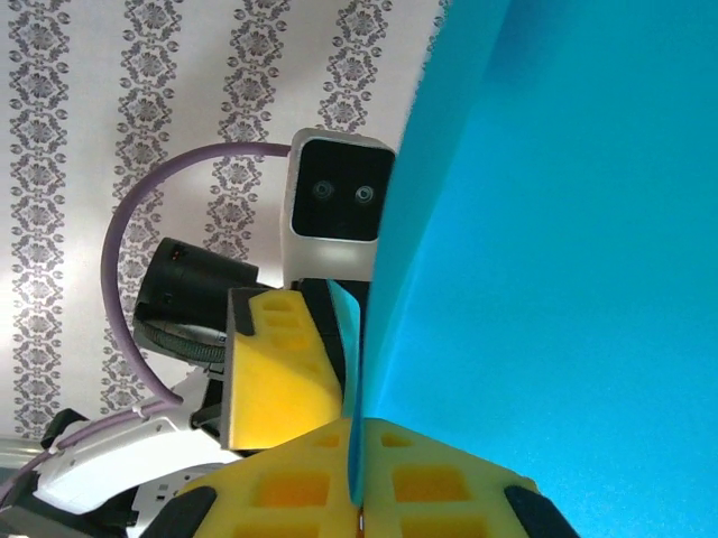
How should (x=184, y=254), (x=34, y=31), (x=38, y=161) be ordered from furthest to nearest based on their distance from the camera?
(x=38, y=161), (x=34, y=31), (x=184, y=254)

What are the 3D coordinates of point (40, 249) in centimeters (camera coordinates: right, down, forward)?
(-46.4, -3.6, 63.6)

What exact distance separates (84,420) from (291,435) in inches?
14.96

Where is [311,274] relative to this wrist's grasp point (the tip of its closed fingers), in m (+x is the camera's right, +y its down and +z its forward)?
(-0.021, -0.035, 0.098)

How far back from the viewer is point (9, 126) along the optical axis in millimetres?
582

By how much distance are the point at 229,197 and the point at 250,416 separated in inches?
22.43

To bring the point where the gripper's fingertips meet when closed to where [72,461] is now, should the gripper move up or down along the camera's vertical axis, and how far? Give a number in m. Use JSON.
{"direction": "down", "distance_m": 0.115}

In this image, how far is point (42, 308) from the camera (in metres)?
0.66

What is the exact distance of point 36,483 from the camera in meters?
0.36

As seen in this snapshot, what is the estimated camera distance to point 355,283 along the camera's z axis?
0.20 metres

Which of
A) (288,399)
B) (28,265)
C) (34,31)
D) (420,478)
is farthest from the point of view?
(28,265)

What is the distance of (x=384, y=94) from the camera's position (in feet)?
2.09

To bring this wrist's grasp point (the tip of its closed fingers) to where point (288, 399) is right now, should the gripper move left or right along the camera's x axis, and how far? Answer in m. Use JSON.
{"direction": "left", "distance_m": 0.020}

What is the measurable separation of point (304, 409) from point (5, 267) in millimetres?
721

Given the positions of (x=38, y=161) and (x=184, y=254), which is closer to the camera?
(x=184, y=254)

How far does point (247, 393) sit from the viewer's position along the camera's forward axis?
125mm

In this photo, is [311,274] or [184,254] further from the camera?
[184,254]

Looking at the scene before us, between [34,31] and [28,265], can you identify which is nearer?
[34,31]

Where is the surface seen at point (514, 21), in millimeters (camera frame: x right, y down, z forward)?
(39, -63, 109)

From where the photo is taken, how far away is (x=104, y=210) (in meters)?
0.63

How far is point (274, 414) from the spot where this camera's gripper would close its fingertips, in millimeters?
40

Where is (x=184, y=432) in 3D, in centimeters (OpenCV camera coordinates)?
(-12.8, 11.6, 32.1)

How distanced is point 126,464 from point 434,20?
0.64 meters

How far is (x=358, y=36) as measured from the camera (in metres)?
0.61

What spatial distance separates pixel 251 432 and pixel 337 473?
0.07 meters

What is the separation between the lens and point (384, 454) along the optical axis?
0.07 m

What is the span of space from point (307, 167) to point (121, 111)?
542 mm
